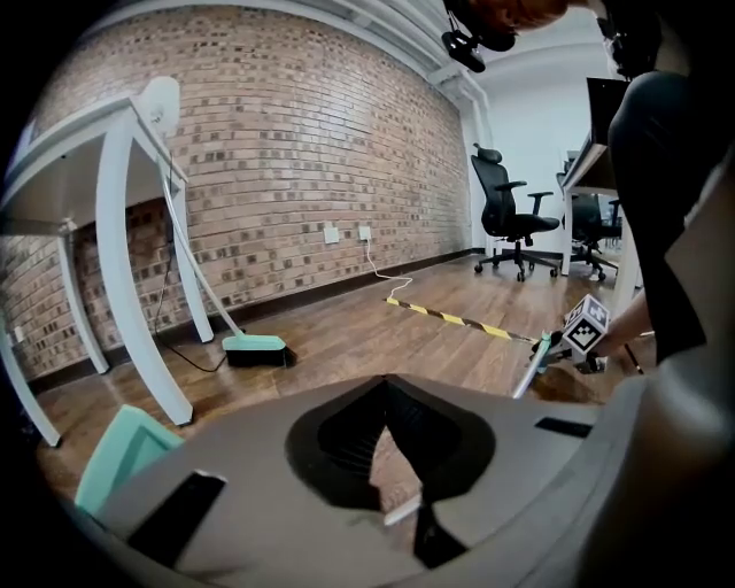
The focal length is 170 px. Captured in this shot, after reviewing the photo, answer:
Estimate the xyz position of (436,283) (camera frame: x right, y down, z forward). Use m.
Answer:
(0.416, -0.049, 1.126)

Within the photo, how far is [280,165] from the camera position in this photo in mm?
717

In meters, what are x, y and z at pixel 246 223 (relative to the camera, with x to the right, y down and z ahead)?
(-0.612, -0.319, 0.684)

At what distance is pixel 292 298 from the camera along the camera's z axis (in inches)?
34.96

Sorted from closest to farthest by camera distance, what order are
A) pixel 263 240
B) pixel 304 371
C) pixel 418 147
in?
pixel 304 371 → pixel 263 240 → pixel 418 147

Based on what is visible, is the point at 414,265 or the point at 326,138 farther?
the point at 414,265

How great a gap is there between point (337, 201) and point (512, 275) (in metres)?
1.376

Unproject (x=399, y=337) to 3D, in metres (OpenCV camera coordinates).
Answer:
(0.080, 0.156, 0.563)

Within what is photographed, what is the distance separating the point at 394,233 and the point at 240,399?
1.290 m

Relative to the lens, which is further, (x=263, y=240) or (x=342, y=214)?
(x=342, y=214)

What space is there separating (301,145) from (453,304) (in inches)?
45.74

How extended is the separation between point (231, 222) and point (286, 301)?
0.481 meters

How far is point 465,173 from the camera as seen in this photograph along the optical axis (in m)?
1.919

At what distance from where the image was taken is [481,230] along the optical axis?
2139mm

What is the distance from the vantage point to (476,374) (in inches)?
14.19

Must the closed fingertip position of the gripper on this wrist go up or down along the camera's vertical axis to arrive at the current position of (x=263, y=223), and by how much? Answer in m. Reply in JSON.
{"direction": "up", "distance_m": 0.383}

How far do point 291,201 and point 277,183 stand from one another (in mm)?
120

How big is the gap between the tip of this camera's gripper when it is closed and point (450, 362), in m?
0.388

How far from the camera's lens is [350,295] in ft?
3.386

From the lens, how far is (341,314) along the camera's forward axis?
2.593 ft

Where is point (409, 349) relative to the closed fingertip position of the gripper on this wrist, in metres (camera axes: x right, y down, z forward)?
(0.094, 0.122, 0.382)

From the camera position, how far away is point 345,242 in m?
1.044

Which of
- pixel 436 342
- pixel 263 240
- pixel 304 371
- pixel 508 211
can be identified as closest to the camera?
pixel 304 371

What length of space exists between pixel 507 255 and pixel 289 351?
1530mm

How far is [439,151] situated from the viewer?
1.493m

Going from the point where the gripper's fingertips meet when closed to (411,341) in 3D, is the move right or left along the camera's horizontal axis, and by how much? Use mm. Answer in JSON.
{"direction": "right", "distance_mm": 108}
